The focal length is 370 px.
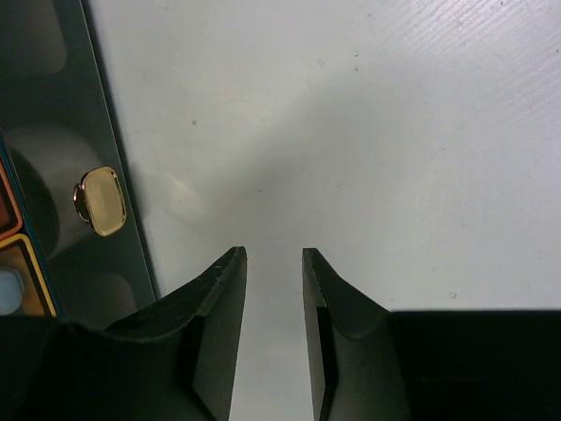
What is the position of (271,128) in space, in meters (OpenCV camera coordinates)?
(-0.005, -0.047, 0.217)

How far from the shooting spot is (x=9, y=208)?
176 mm

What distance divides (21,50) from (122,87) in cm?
6.2

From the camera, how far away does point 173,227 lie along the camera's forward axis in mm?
263

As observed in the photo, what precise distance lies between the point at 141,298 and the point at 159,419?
22.3cm

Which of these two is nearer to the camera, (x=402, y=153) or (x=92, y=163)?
(x=402, y=153)

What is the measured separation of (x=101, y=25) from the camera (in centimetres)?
22.5

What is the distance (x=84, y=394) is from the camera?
0.041 meters

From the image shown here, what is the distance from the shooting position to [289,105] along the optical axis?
209mm

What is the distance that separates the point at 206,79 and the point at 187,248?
11.7cm

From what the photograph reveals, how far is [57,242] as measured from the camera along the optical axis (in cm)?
19.9

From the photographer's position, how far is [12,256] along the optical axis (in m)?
0.179

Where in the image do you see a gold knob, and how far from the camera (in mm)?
(100, 200), 209 mm

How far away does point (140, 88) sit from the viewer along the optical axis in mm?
233

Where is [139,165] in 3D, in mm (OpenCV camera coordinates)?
(-96, -30, 253)

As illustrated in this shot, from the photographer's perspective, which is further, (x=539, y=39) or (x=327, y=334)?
(x=539, y=39)

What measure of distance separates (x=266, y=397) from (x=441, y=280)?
0.173 metres

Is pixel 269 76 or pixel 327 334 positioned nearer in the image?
pixel 327 334
